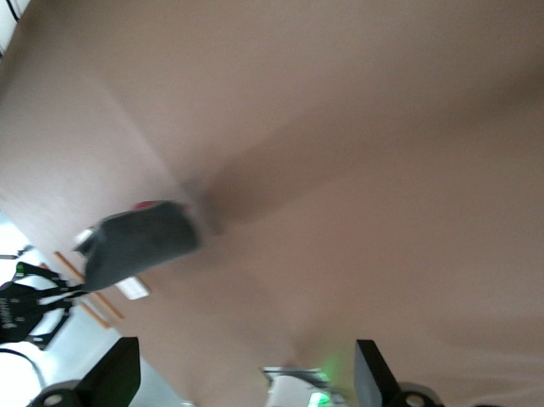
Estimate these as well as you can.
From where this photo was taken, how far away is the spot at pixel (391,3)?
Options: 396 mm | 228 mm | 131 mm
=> 396 mm
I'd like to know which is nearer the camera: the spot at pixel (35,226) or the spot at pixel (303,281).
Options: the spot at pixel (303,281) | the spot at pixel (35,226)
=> the spot at pixel (303,281)
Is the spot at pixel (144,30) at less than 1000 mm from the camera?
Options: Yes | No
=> Yes
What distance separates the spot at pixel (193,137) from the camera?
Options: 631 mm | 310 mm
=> 631 mm
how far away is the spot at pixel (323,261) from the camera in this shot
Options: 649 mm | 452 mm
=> 649 mm
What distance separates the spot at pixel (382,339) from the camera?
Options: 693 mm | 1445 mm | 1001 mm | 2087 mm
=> 693 mm
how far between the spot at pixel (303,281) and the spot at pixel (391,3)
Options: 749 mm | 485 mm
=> 485 mm
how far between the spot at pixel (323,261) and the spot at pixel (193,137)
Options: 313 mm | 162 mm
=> 313 mm
